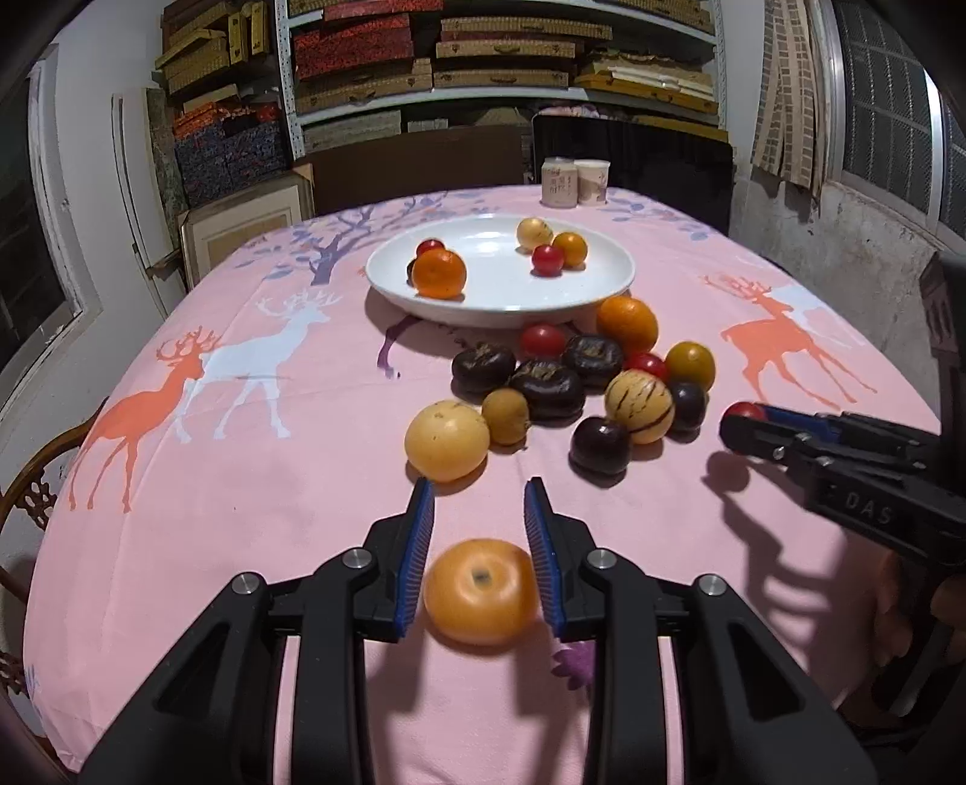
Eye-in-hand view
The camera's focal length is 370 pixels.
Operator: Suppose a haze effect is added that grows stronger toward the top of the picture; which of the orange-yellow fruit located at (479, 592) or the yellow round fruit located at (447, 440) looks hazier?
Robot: The yellow round fruit.
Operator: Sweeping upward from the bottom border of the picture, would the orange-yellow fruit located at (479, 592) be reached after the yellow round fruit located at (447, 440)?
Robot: No.
